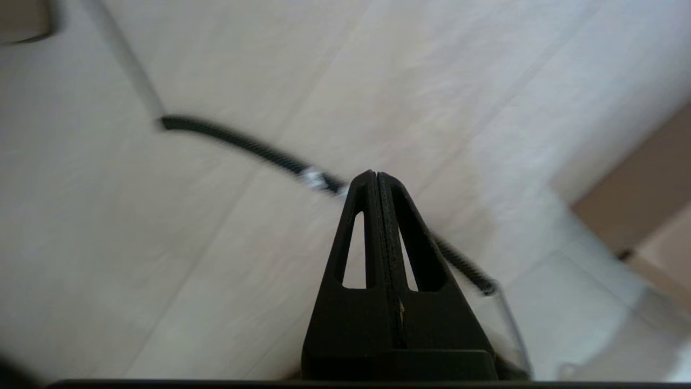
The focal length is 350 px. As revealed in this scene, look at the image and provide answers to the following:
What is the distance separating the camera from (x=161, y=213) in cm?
59.2

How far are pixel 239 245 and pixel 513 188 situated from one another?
430 mm

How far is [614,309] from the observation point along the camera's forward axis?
51.5cm

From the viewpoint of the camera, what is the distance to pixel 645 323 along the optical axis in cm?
51.9

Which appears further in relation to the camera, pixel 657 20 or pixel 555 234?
pixel 555 234

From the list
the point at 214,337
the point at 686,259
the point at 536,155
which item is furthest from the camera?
the point at 214,337

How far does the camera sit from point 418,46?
16.61 inches

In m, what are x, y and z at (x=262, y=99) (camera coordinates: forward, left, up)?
(0.483, 0.113, 0.137)

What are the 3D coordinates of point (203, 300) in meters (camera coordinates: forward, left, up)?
(0.649, 0.262, -0.189)

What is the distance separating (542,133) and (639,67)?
0.119m

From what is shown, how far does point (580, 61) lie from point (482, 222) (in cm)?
22.8

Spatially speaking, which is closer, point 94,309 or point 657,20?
point 657,20

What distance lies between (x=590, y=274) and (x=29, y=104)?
34.94 inches

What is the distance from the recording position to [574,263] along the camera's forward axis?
0.497 meters

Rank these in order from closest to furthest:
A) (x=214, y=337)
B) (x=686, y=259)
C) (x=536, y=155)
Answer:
(x=686, y=259) → (x=536, y=155) → (x=214, y=337)

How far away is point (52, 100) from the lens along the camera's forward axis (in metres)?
0.539

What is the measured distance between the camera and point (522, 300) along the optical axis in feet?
1.758

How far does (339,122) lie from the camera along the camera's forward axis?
477 mm

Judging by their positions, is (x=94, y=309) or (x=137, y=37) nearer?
(x=137, y=37)

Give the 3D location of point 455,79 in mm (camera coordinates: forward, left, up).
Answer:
(430, -136, 146)

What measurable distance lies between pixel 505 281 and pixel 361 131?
12.36 inches

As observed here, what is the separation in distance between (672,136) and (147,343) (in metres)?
0.920

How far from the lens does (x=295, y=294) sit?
60.6 cm
